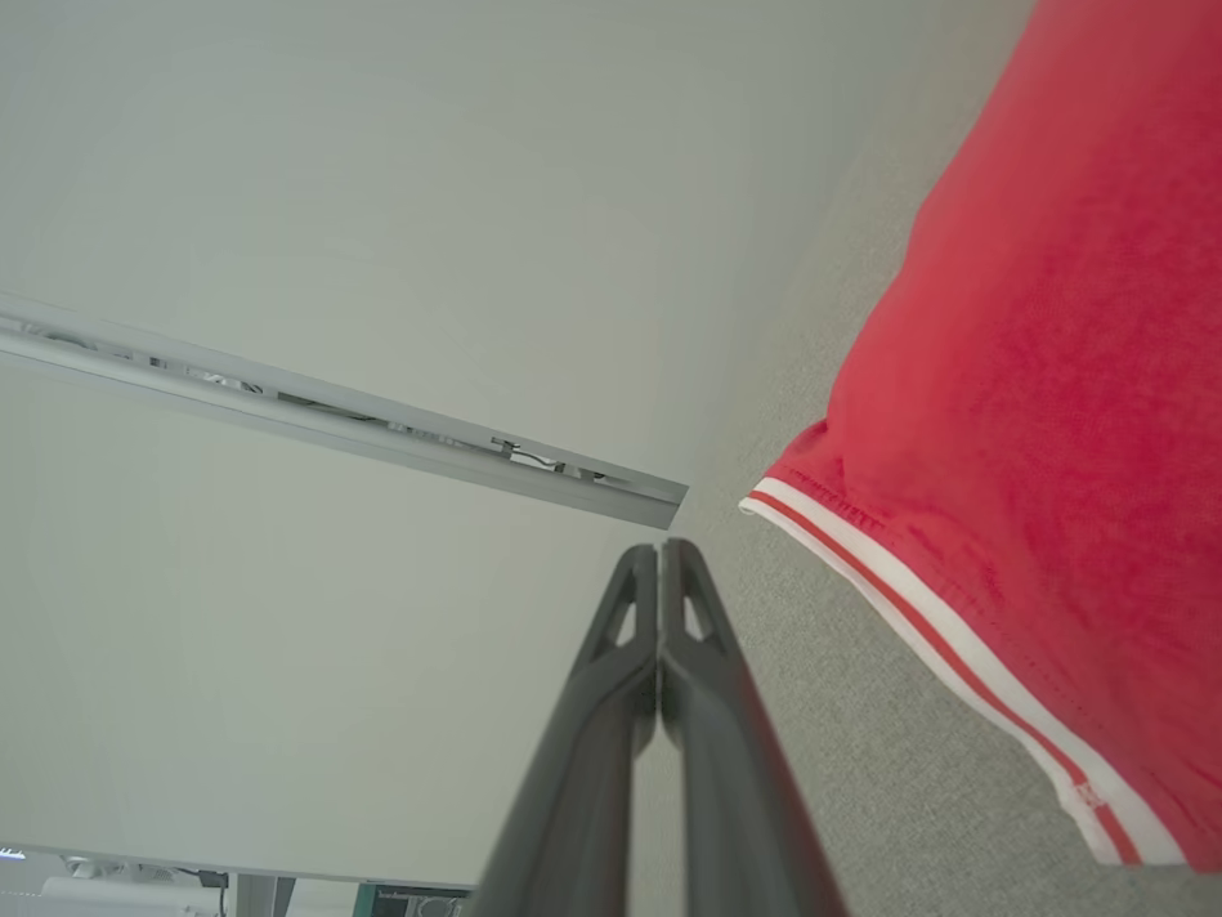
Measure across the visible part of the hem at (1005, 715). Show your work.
Actual span ≈ 13.9 cm
Opposite edges: (766, 478), (1156, 864)
Span in the image = √((1156 − 766)² + (864 − 478)²) = 549 px
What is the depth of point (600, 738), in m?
0.07
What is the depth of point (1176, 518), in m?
0.11
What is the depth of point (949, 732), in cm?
19.2
